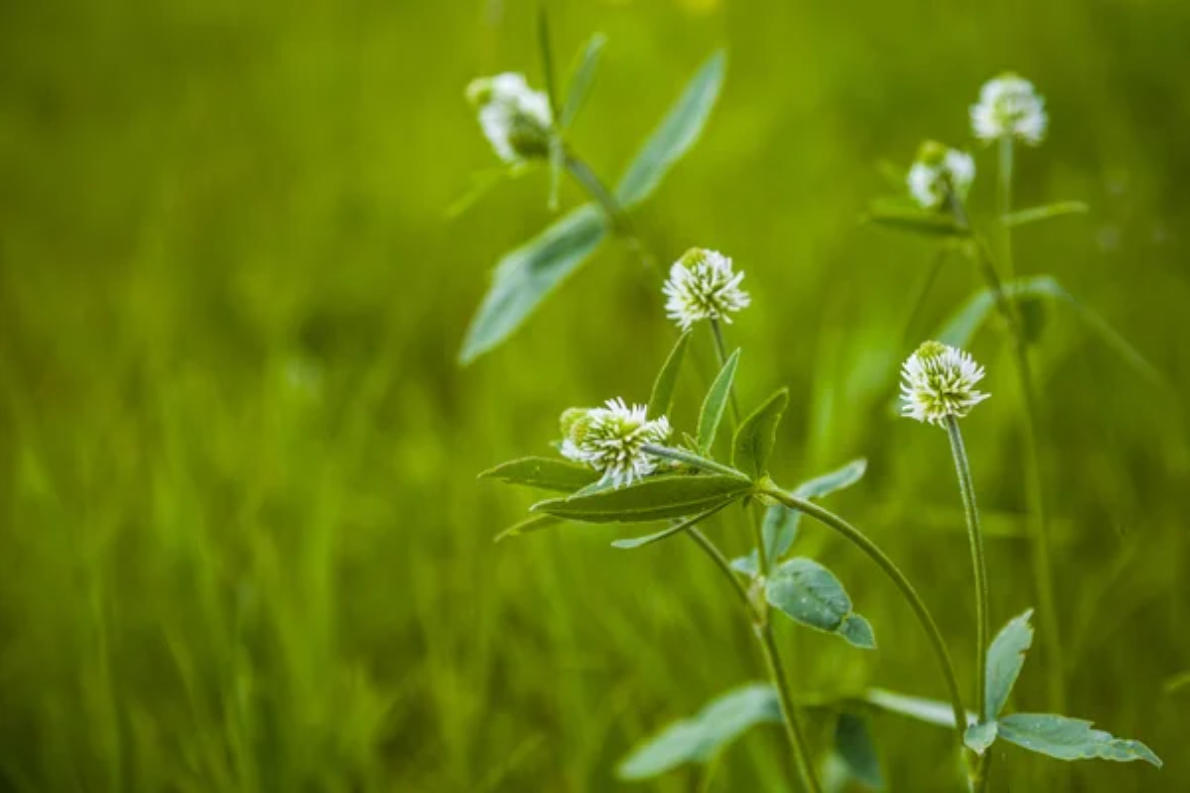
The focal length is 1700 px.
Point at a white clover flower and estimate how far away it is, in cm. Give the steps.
Position in the image: (613, 441)
Edge pixels: (562, 431), (663, 443)
Span in pixels = √((663 - 562)² + (443 - 431)²) = 102 px
Physical span ≈ 2.2 cm
Depth = focal length · physical span / span in pixels = 1700 · 2.2 / 102 = 36.7 cm
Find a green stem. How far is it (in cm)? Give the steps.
Position in the image: (897, 583)
Edge pixels: (776, 486), (966, 722)
Span in pixels = √((966 - 776)² + (722 - 486)²) = 303 px
Physical span ≈ 6.6 cm
Depth = focal length · physical span / span in pixels = 1700 · 6.6 / 303 = 37.0 cm
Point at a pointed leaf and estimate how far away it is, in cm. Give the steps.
Position in the image: (647, 500)
Edge pixels: (532, 510), (748, 486)
Span in pixels = √((748 - 532)² + (510 - 486)²) = 217 px
Physical span ≈ 4.6 cm
Depth = focal length · physical span / span in pixels = 1700 · 4.6 / 217 = 36.0 cm
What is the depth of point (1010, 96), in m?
0.517
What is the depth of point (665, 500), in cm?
36.0
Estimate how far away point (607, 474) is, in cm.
36.7
